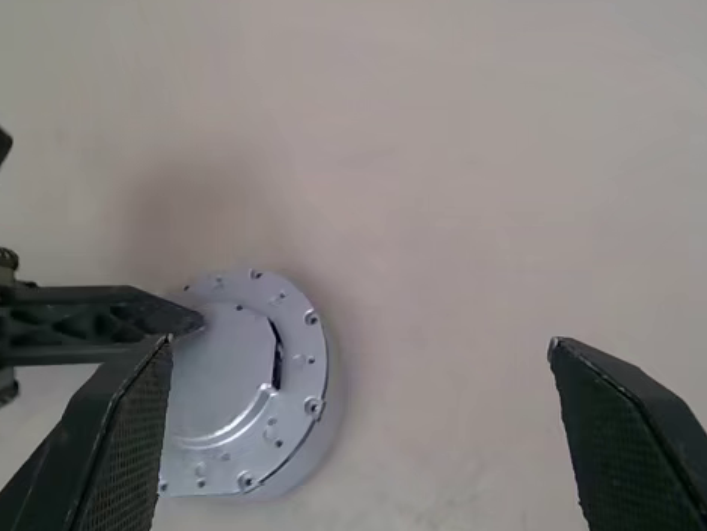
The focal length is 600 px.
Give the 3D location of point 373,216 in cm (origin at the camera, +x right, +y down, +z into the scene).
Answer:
(0.9, -2.3, 28.0)

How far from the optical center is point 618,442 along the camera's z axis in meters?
0.084

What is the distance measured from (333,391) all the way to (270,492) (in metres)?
0.044

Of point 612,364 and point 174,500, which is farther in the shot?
point 174,500

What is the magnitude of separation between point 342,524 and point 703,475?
16.9cm

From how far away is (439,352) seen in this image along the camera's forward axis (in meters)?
0.241

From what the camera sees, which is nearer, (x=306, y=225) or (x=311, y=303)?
(x=311, y=303)

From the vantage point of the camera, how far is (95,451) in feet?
0.227

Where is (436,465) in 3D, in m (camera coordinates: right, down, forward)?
(0.030, 0.073, 0.222)

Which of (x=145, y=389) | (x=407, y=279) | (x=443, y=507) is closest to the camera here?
(x=145, y=389)

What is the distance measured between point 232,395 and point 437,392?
0.078 m

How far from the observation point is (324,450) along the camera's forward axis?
22.9cm

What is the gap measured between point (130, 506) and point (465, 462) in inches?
6.49

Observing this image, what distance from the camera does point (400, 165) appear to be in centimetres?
29.0

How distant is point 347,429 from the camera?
235 millimetres

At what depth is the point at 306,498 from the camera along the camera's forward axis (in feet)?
0.737

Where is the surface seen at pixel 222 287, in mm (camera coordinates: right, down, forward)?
(-57, 9, 255)

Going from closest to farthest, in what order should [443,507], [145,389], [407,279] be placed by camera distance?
[145,389]
[443,507]
[407,279]

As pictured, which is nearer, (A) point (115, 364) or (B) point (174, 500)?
(A) point (115, 364)

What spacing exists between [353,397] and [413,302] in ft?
0.154

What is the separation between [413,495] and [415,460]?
0.040ft

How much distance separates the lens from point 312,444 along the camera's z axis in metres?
0.221

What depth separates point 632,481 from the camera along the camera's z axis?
0.081m
